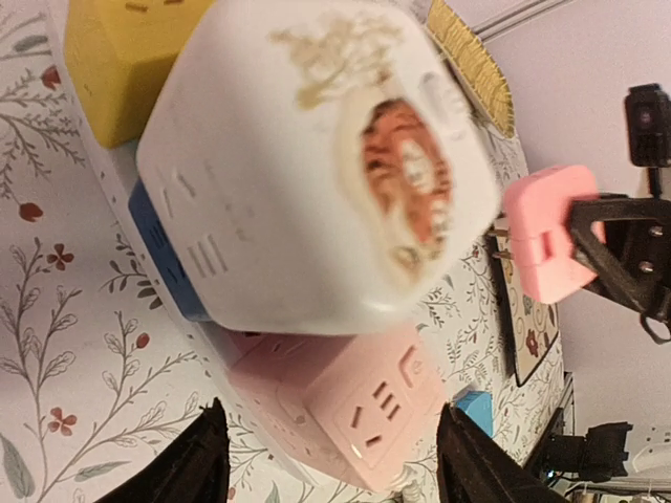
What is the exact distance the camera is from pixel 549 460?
0.419m

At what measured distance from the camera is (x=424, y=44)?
6.8 centimetres

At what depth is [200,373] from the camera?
16.5 cm

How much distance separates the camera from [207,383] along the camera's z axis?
16.6cm

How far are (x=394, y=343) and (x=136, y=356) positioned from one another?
0.118 meters

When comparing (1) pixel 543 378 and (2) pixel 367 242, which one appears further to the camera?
(1) pixel 543 378

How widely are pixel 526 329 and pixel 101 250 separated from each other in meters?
0.470

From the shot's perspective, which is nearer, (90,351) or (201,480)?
(201,480)

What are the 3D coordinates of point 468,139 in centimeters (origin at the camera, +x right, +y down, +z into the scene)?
(2.9, -2.3, 7.0)

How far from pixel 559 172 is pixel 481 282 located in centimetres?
23.1

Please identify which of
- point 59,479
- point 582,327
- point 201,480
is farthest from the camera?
point 582,327

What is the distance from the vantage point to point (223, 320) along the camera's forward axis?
0.079 metres

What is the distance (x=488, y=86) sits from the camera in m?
0.480

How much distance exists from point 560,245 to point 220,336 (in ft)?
0.561

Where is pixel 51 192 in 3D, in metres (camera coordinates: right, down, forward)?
(-0.131, -0.026, 0.131)

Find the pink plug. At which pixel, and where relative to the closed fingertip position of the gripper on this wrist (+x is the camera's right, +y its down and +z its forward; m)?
(545,237), offset (0.108, -0.057, 0.066)

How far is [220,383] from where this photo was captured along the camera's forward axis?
0.158 metres

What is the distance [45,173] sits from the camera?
0.423 ft
